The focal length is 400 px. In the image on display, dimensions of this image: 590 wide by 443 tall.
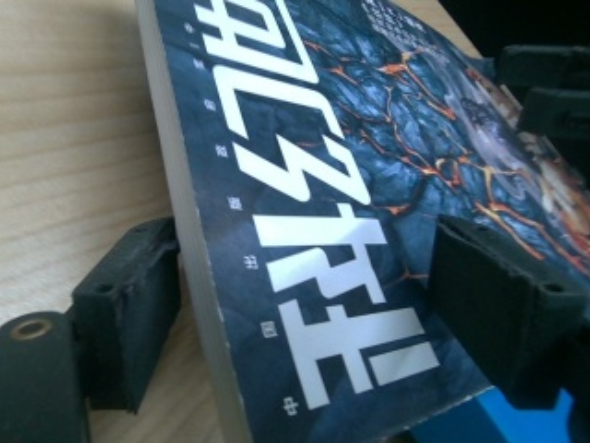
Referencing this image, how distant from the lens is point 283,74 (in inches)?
4.17

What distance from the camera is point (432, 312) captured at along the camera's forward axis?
0.094 meters

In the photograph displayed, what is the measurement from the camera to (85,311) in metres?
0.062

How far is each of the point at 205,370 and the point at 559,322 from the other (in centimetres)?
8.9

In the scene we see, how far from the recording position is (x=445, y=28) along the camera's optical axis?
464 millimetres

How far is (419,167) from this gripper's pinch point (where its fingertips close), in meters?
0.060

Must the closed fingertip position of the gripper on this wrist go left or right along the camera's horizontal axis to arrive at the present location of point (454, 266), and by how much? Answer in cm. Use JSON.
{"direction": "right", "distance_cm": 3.4}

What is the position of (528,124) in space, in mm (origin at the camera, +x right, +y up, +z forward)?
(126, 53, 228)

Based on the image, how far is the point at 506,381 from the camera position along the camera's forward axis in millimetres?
75

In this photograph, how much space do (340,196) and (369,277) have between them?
0.020 metres

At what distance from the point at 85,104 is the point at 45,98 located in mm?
13

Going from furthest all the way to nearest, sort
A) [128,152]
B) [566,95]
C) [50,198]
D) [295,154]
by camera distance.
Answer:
[566,95] > [128,152] > [50,198] > [295,154]

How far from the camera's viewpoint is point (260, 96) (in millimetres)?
94

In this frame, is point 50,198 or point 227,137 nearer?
point 227,137

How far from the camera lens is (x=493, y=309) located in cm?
7.8

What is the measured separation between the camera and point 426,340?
0.088m

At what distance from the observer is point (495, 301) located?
3.07 inches

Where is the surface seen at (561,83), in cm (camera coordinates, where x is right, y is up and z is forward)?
(17.6, 9.1, 27.8)

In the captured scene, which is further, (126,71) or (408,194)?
(126,71)

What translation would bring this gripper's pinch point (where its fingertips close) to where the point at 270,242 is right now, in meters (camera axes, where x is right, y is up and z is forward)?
(-0.005, 0.003, -0.039)

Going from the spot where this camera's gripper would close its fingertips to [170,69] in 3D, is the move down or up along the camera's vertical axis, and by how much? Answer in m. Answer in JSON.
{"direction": "up", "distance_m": 0.039}

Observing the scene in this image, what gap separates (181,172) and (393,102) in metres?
0.112

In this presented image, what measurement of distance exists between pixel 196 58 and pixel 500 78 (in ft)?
0.858

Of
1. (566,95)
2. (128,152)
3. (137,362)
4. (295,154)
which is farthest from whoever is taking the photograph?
(566,95)

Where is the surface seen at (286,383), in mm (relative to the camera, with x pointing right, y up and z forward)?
(-1, -26, 64)

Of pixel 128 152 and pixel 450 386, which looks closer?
pixel 450 386
